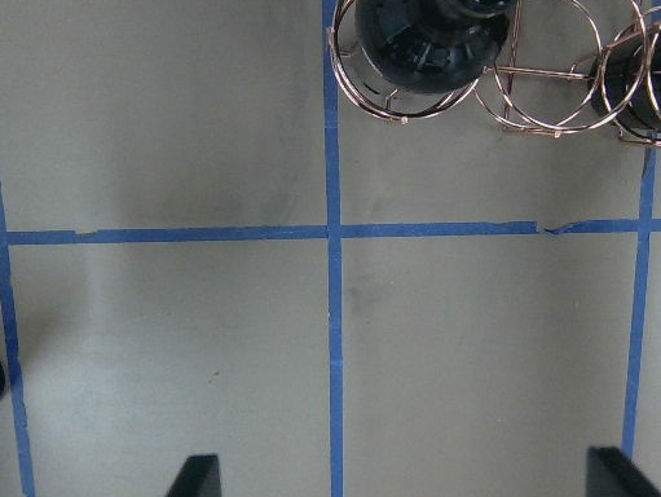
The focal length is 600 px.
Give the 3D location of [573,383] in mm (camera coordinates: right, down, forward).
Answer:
(193, 108, 469)

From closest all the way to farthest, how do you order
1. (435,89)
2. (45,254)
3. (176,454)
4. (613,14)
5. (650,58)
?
1. (435,89)
2. (650,58)
3. (613,14)
4. (45,254)
5. (176,454)

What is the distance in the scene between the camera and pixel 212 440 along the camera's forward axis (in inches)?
18.83

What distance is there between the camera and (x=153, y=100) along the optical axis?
16.86 inches

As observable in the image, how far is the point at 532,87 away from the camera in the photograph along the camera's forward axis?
1.395 ft

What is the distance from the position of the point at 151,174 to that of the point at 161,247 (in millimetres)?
54

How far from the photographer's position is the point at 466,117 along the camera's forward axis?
16.90 inches

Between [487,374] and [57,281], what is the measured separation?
1.097 ft

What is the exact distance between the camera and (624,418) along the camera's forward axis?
1.556 ft

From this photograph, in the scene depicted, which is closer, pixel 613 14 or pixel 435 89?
pixel 435 89

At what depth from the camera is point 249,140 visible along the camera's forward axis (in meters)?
0.433

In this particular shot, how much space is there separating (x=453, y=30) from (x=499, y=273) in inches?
10.00

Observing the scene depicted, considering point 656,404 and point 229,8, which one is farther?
point 656,404

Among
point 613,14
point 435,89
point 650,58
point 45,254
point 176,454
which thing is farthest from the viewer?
point 176,454

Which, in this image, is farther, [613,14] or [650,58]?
[613,14]

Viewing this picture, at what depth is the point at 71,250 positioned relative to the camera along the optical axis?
44.9cm

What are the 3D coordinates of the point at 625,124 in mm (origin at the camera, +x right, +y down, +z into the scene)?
(199, -83, 392)

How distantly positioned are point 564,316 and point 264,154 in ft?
0.856

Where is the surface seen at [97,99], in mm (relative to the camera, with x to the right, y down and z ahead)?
(-164, -106, 428)

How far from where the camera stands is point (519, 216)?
44.3 cm

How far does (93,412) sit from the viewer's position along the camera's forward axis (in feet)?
1.555

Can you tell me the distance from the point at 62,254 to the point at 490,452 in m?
0.365

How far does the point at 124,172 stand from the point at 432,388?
28.4cm
